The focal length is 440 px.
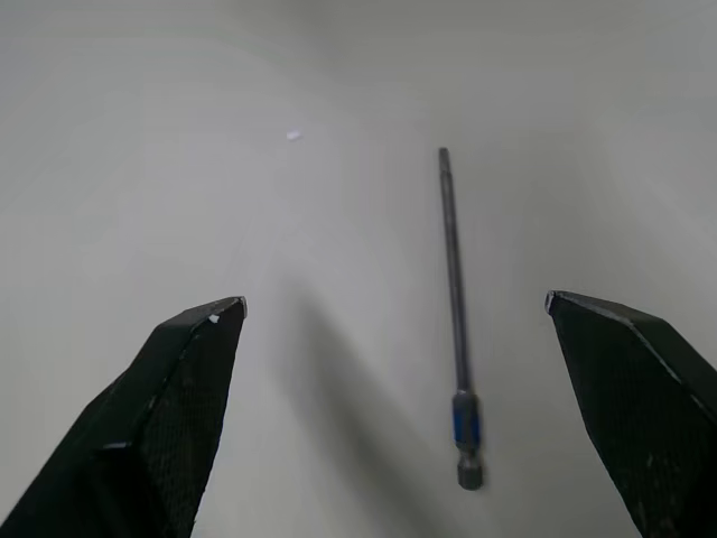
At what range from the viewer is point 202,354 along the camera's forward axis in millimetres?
74

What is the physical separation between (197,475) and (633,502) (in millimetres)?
70

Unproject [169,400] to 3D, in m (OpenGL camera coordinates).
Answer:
(-0.026, -0.019, -0.063)

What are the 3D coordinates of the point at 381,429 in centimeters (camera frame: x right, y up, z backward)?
(0.8, -4.7, -13.1)

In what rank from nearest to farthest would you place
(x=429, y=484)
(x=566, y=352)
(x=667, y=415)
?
(x=667, y=415) < (x=566, y=352) < (x=429, y=484)

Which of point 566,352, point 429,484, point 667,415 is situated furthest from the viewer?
point 429,484

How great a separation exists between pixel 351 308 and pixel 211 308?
0.056 meters

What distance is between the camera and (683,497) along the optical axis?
0.060 meters

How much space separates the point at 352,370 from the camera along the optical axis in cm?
13.4

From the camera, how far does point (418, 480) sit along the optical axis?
128mm

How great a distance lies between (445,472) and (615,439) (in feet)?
0.207

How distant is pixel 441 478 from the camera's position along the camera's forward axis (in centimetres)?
12.7

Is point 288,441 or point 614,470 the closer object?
point 614,470

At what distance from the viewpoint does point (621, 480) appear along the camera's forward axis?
73 mm

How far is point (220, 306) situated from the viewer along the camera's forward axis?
0.090 meters

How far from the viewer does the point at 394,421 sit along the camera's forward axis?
13.1 cm

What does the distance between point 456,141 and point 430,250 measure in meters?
0.036

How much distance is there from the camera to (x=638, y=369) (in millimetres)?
70

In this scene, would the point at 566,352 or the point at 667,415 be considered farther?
the point at 566,352

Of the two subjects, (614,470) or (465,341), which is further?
(465,341)

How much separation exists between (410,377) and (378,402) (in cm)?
1.2

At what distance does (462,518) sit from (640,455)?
7.1 cm

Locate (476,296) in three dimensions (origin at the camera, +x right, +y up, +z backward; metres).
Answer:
(0.037, -0.008, -0.133)
